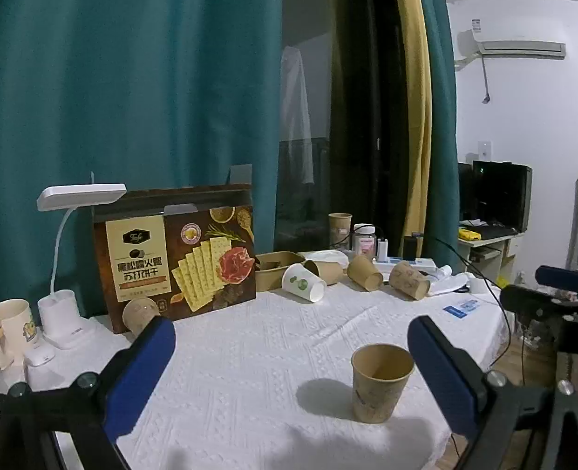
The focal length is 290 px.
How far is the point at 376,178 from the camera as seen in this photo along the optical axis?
132.7cm

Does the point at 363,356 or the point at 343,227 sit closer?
the point at 363,356

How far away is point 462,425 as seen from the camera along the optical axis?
6.0 centimetres

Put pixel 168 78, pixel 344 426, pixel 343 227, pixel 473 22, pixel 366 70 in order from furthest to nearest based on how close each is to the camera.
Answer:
pixel 473 22 > pixel 366 70 > pixel 343 227 > pixel 168 78 > pixel 344 426

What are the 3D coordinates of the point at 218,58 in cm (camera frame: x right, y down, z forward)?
(-17.1, -42.6, 58.2)

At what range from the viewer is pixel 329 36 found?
1365 mm

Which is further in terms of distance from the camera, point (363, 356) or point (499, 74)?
point (499, 74)

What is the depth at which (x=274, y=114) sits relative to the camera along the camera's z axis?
2.176 ft

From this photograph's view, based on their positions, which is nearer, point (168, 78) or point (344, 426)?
point (344, 426)

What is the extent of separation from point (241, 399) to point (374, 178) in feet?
3.962

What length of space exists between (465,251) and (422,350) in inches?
54.83

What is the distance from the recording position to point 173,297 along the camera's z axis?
20.64 inches

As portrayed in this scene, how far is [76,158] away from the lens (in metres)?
0.442

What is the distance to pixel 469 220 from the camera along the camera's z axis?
161.9 centimetres

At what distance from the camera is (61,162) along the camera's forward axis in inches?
16.46

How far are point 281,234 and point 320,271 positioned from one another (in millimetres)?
939

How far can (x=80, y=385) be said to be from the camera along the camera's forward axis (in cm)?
6.1

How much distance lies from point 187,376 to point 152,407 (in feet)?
0.276

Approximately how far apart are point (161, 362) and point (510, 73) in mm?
2630

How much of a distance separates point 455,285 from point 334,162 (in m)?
0.999

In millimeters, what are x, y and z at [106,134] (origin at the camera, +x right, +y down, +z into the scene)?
(-373, -207, 473)

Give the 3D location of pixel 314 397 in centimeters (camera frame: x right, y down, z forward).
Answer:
(3.5, 22.0, 34.3)

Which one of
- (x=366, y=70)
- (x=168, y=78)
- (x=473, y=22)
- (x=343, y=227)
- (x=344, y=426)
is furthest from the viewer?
(x=473, y=22)
